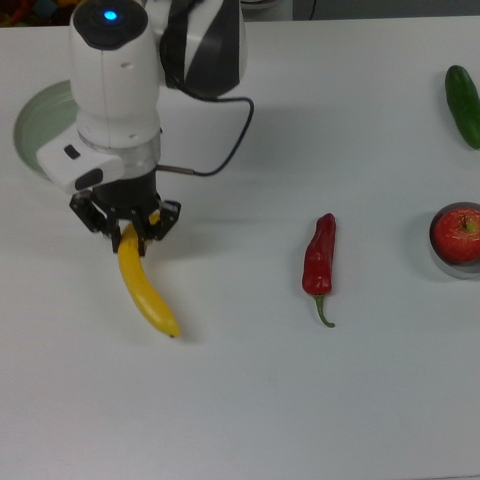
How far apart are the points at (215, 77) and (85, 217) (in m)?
0.261
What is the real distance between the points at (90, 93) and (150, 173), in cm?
13.8
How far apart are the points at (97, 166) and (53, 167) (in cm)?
4.6
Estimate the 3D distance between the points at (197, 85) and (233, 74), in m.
0.042
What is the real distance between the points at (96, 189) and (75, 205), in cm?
6.1
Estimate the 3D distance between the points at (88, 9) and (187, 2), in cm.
12.5
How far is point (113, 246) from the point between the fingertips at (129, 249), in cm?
2.7
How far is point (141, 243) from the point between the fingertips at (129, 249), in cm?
3.8
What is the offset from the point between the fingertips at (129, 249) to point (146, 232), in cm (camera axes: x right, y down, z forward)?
3.6, -2.3, -4.8
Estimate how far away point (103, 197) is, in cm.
70.3
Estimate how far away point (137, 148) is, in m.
0.639
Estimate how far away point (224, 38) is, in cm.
63.4
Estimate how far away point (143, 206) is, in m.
0.745
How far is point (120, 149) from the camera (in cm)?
63.0
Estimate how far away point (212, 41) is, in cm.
63.4
